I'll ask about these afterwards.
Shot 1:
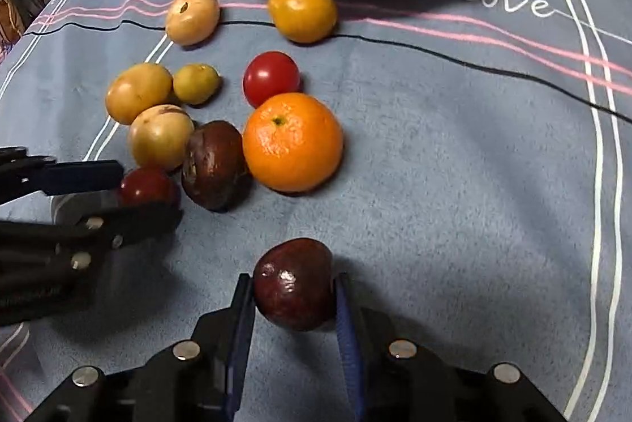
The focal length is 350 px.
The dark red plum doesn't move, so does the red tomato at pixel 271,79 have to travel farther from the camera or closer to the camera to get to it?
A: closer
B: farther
A: closer
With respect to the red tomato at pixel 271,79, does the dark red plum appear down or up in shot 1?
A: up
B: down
B: down
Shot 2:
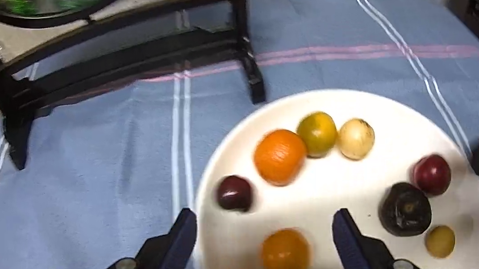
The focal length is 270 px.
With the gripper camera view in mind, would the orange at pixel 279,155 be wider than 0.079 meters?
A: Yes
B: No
B: No
